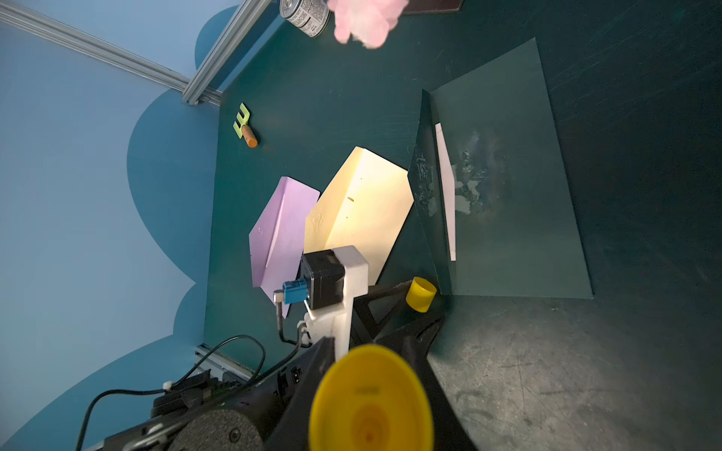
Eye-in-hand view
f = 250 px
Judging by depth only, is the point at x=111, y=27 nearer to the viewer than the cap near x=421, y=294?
No.
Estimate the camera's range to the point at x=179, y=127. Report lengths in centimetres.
74 centimetres.
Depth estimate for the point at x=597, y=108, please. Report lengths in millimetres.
208 millimetres.
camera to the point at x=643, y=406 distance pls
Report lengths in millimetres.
174 millimetres.
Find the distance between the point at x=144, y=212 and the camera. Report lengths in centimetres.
65 centimetres.
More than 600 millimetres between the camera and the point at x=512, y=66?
No.
